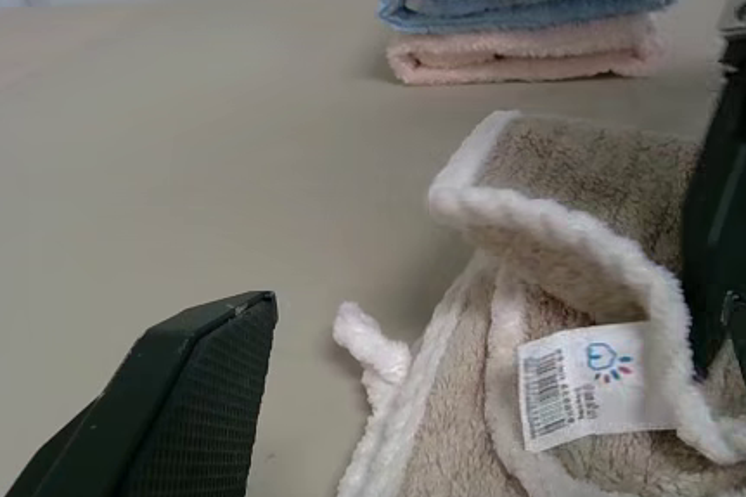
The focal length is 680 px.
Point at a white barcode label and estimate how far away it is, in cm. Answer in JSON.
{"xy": [577, 383], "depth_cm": 14.7}
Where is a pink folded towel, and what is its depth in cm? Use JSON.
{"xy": [518, 51], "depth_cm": 38.2}
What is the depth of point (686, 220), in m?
0.157
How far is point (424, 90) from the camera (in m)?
0.377
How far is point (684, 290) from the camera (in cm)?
15.5
